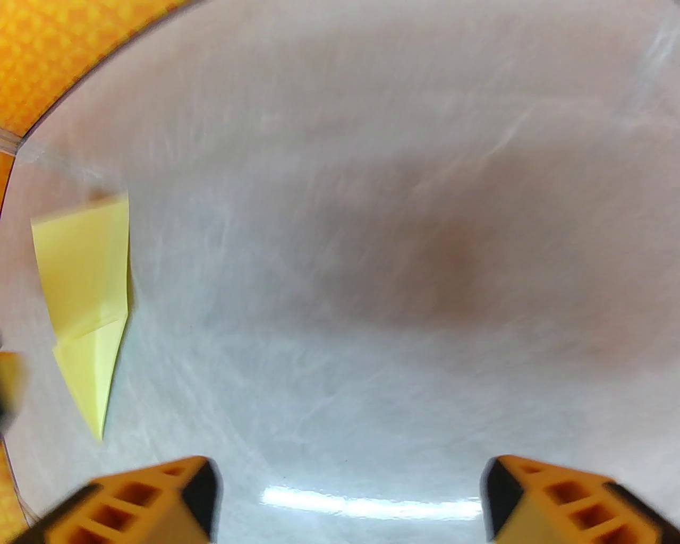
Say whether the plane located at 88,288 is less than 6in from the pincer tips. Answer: no
